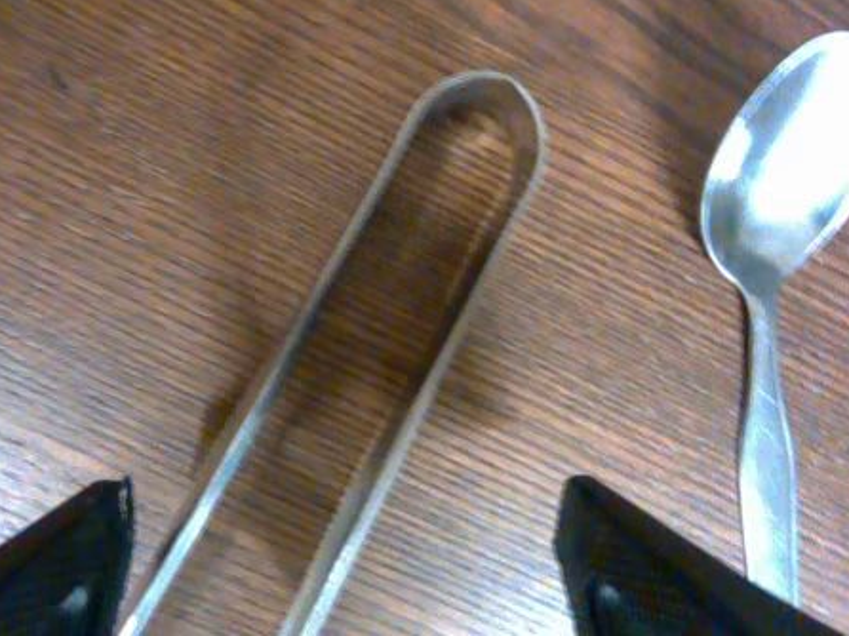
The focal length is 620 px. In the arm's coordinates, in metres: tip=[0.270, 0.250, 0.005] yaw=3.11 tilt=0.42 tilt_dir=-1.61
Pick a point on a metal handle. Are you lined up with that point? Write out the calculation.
Metal handle: pixel (768, 452)
Going straight down, the gripper lands at: (343, 475)
Offset right in the image ≈ 0.080 m
Offset up in the image ≈ 0.005 m
Image right, in the arm's axes = (cos(yaw), sin(yaw)) = (cos(3.11), sin(3.11)) = (-1.000, 0.032)
Image up, in the arm's axes = (-sin(yaw), cos(yaw)) = (-0.032, -1.000)
Move = offset right × image right + offset up × image up = 0.080 × (-1.000, 0.032) + 0.005 × (-0.032, -1.000) = (-0.080, -0.002) m
Target = tip + move = (0.270, 0.250) + (-0.080, -0.002) = (0.190, 0.248) m
Distance to move = √((-0.080)² + (-0.002)²) = 0.080 m
Lined up (within 0.02 m)? 0.080 ≥ 0.02, so no
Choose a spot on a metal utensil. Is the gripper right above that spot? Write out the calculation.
Metal utensil: pixel (488, 92)
Going straight down, the gripper lands at: (343, 475)
Offset right in the image ≈ 0.026 m
Offset up in the image ≈ 0.070 m
Image right, in the arm's axes = (cos(yaw), sin(yaw)) = (cos(3.11), sin(3.11)) = (-1.000, 0.032)
Image up, in the arm's axes = (-sin(yaw), cos(yaw)) = (-0.032, -1.000)
Move = offset right × image right + offset up × image up = 0.026 × (-1.000, 0.032) + 0.070 × (-0.032, -1.000) = (-0.028, -0.069) m
Target = tip + move = (0.270, 0.250) + (-0.028, -0.069) = (0.242, 0.181) m
Distance to move = √((-0.028)² + (-0.069)²) = 0.074 m
Lined up (within 0.02 m)? 0.074 ≥ 0.02, so no
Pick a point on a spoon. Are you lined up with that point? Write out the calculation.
Spoon: pixel (796, 157)
Going straight down, the gripper lands at: (343, 475)
Offset right in the image ≈ 0.073 m
Offset up in the image ≈ 0.056 m
Image right, in the arm's axes = (cos(yaw), sin(yaw)) = (cos(3.11), sin(3.11)) = (-1.000, 0.032)
Image up, in the arm's axes = (-sin(yaw), cos(yaw)) = (-0.032, -1.000)
Move = offset right × image right + offset up × image up = 0.073 × (-1.000, 0.032) + 0.056 × (-0.032, -1.000) = (-0.075, -0.054) m
Target = tip + move = (0.270, 0.250) + (-0.075, -0.054) = (0.195, 0.196) m
Distance to move = √((-0.075)² + (-0.054)²) = 0.092 m
Lined up (within 0.02 m)? 0.092 ≥ 0.02, so no
